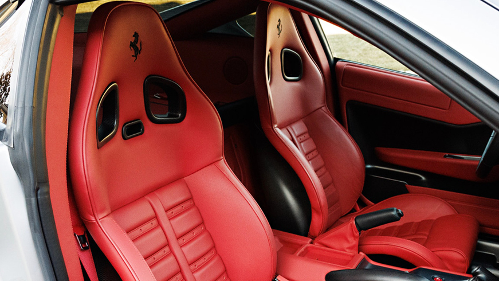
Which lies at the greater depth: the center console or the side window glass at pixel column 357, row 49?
The side window glass.
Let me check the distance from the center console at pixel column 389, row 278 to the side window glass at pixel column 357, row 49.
1.15 m.
